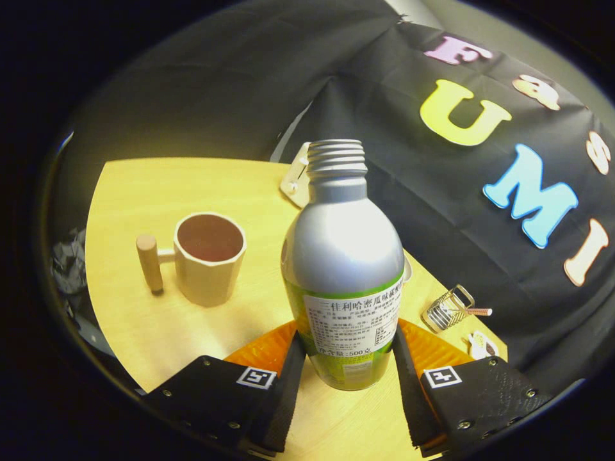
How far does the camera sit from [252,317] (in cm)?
25.9

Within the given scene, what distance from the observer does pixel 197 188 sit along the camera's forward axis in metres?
0.487

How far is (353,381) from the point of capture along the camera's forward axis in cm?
10.6

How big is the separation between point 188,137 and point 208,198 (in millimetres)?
512

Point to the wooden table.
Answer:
(127,192)

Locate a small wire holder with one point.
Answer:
(447, 308)

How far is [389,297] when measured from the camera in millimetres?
86

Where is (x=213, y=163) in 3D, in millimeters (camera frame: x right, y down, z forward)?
(-345, -267, 656)

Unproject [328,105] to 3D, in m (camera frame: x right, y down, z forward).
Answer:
(0.066, -0.694, 0.846)

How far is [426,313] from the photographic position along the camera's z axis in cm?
34.6

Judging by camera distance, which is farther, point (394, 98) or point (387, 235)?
point (394, 98)

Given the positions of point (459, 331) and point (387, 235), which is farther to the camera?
point (459, 331)

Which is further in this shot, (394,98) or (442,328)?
(394,98)

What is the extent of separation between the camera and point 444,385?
0.147ft

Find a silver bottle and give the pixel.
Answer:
(344,256)

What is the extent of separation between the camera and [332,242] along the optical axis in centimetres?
8.1

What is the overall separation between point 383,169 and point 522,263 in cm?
64.5

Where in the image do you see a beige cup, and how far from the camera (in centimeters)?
(208, 257), 28.0 centimeters

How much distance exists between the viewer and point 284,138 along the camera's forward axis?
1.027 m

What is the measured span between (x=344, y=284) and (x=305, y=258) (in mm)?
20

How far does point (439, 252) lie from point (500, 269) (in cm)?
24.1
